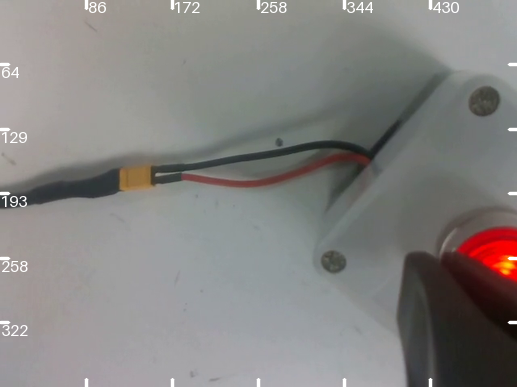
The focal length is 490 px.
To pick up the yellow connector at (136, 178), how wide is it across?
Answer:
0.4 inches
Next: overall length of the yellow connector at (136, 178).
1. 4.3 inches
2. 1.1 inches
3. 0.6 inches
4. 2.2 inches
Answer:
3. 0.6 inches
